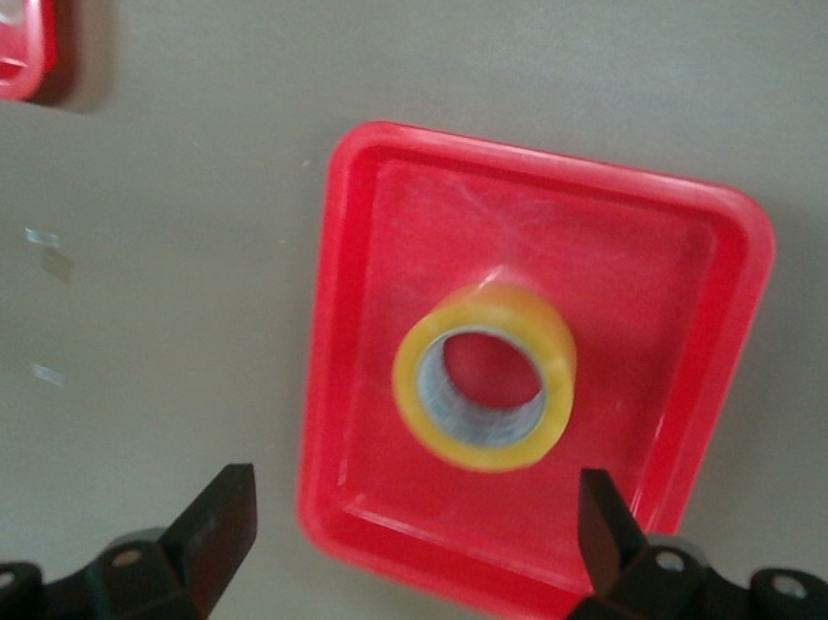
Could you tell me how far to the left or right the tape at 475,435 is from the fingers?
Options: right by 2.4 centimetres | left by 2.4 centimetres
Answer:
right by 2.4 centimetres
How much more must the gripper move forward for its fingers to be level with the plain red tray at 652,263?
Options: 8.3 centimetres | 3.9 centimetres | 17.9 centimetres | 38.6 centimetres
Answer:
17.9 centimetres
State the lateral offset of the plain red tray at 652,263 with respect to the gripper tips.
Options: right by 13.1 centimetres | left by 13.1 centimetres
Answer:
right by 13.1 centimetres
Please report the up or down distance, in the wrist camera image, between the gripper's pointing line and the plain red tray at 652,263.
Options: up by 5.0 centimetres | down by 5.0 centimetres
Answer:
up by 5.0 centimetres
